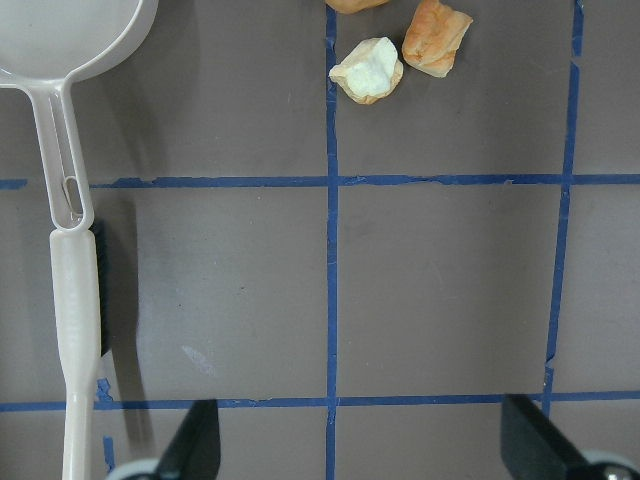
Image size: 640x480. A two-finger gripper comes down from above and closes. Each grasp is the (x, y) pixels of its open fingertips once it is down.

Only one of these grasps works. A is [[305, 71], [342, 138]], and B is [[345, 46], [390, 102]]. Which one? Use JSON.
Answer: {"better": "B", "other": "misses"}

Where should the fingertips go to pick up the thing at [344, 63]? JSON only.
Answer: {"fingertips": [[336, 102], [400, 44]]}

